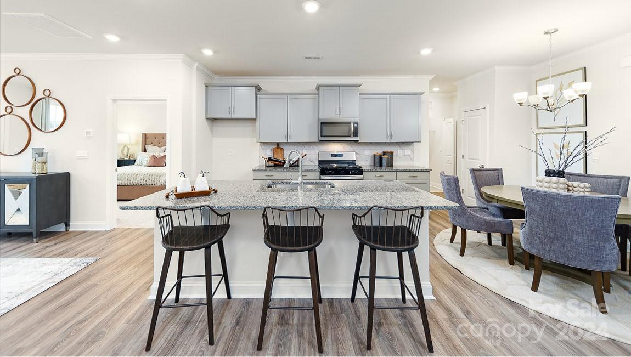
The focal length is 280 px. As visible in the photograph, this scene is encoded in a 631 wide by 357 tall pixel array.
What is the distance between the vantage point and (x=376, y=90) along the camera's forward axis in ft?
16.3

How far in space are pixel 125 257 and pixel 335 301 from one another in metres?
2.40

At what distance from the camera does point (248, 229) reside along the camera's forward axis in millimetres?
2141

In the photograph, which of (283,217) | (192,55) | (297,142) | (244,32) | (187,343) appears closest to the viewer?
(187,343)

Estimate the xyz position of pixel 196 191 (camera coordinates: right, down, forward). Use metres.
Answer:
(-0.88, 0.09, 2.02)

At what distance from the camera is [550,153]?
4.18 m

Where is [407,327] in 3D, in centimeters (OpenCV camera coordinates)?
(61, 99, 182)

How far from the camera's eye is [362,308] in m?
2.04

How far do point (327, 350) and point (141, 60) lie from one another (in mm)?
4418

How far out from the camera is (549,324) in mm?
1849

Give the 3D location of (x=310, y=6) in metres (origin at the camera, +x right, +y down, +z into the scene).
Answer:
(-0.05, -1.61, 2.58)

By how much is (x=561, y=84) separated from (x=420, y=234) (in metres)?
3.76

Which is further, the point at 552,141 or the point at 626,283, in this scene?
the point at 552,141

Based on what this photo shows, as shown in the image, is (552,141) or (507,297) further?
(552,141)

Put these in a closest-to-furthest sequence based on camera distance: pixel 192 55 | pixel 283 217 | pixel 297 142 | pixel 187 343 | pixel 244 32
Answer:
pixel 187 343 < pixel 283 217 < pixel 244 32 < pixel 192 55 < pixel 297 142

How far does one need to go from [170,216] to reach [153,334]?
73 cm

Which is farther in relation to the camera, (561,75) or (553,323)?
(561,75)

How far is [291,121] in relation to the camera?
474cm

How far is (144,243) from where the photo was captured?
3482 mm

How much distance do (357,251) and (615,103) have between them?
3890 mm

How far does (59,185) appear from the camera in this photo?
3799 mm

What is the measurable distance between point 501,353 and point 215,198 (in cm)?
201

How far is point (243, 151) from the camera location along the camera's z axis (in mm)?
5039
